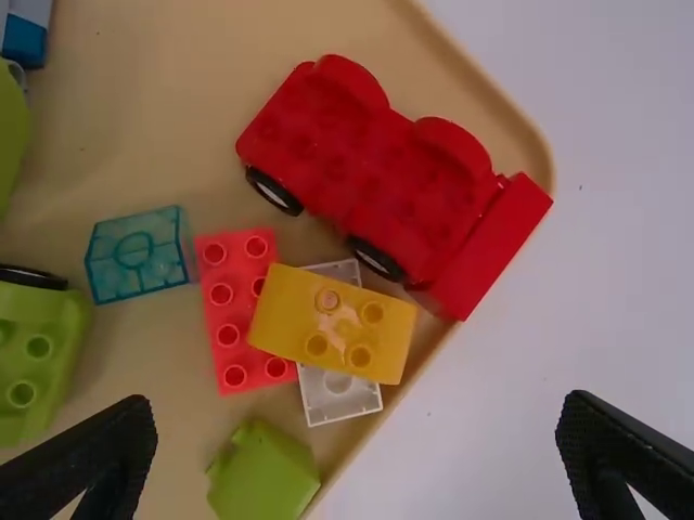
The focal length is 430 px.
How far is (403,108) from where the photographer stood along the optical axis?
196 mm

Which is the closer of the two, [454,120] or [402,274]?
[402,274]

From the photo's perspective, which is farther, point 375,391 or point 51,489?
point 375,391

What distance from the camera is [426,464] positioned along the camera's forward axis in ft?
0.637

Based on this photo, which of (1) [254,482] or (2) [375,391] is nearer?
(1) [254,482]

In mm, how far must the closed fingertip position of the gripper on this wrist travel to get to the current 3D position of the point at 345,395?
80

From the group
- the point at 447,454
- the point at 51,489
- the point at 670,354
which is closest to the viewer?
the point at 51,489

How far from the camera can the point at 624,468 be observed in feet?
0.241

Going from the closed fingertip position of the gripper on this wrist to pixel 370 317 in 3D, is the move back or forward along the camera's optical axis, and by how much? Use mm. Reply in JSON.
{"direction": "forward", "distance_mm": 59}

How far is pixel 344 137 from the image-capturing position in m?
0.161

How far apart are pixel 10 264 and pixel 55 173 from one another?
0.039 metres

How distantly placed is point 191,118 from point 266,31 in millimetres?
51

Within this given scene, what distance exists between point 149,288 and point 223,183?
0.185 ft

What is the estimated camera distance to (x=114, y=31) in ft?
0.570

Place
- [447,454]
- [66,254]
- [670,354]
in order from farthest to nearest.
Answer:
[670,354] > [447,454] > [66,254]

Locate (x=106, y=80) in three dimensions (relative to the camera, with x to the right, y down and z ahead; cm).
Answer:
(-10.3, -7.6, 17.3)

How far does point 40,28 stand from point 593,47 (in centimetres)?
25.3

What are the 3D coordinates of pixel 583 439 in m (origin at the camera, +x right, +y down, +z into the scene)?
(0.046, 0.036, 0.085)

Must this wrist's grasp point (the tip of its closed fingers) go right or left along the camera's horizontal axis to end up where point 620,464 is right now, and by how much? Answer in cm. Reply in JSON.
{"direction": "right", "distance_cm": 4.6}

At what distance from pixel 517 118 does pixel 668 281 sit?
4.79 inches

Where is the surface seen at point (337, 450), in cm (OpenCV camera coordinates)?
(-0.8, 8.0, 18.1)

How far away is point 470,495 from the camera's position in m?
0.197

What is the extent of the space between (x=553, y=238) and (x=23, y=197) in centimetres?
23.4

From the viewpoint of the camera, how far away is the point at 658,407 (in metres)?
0.218

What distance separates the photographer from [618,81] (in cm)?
22.1

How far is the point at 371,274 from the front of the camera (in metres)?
0.186

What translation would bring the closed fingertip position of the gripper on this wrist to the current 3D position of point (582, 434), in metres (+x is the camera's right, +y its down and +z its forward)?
(0.046, 0.000, -0.009)
